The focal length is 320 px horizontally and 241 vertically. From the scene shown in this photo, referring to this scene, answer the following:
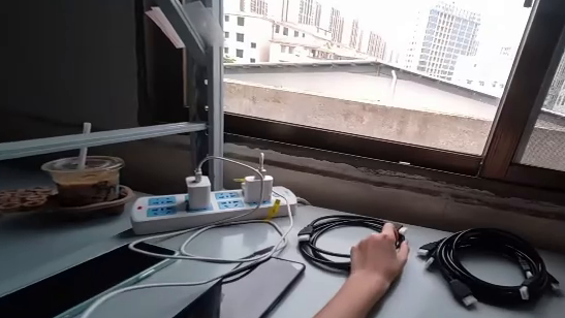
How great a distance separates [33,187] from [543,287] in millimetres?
948

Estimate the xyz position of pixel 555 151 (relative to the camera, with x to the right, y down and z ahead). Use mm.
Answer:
(1680, -59, 1629)

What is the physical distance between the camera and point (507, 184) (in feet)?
1.633

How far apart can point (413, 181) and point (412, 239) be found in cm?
15.5

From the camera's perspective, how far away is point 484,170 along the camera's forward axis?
0.510 metres

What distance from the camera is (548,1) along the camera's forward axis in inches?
14.84

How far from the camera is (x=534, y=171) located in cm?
47.8

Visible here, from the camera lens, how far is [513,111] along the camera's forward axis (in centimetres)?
45.3

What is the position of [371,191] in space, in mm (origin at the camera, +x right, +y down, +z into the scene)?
(167, 85, 619)

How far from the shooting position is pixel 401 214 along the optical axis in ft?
1.903

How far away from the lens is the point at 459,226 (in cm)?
52.0

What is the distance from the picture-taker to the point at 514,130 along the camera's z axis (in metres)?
0.462

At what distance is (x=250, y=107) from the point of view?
261.4 cm

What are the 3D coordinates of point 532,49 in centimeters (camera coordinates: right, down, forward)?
(37.6, -23.2, 40.9)
